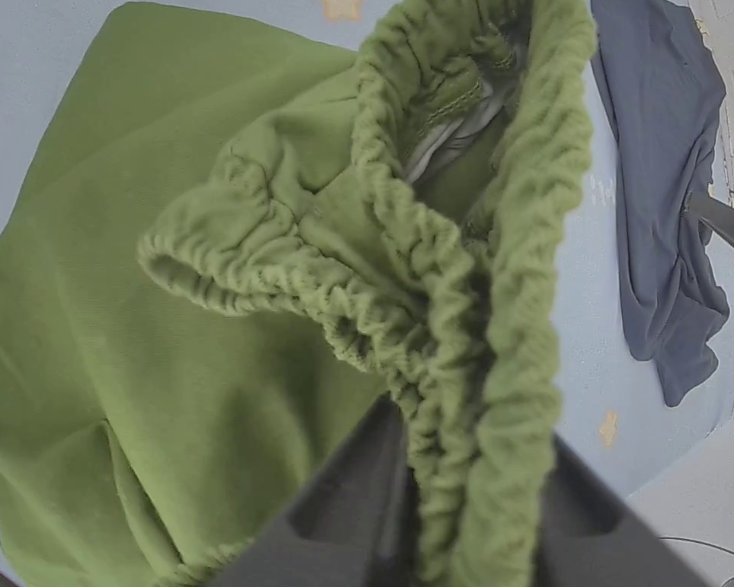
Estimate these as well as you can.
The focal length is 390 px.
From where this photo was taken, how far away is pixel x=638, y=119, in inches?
14.0in
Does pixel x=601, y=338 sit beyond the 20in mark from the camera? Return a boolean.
false
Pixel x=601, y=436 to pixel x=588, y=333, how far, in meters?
0.109m
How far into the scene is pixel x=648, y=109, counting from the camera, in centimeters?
37.4cm
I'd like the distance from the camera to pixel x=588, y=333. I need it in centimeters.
33.4cm
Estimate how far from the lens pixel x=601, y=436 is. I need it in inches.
13.6in
